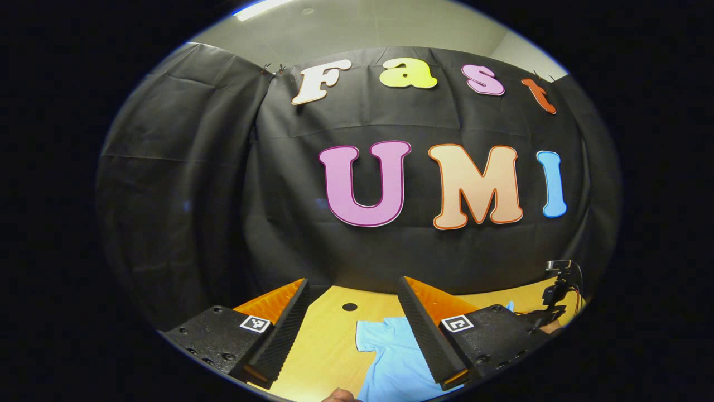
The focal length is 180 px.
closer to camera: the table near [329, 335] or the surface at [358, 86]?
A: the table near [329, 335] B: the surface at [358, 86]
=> A
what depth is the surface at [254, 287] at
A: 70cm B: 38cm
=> A
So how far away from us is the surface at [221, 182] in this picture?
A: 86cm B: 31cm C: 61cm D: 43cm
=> C
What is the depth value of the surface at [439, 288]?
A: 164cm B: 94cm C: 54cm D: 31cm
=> C
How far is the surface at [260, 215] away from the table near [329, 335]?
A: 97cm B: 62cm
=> B
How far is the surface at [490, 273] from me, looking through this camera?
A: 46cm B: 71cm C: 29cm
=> A
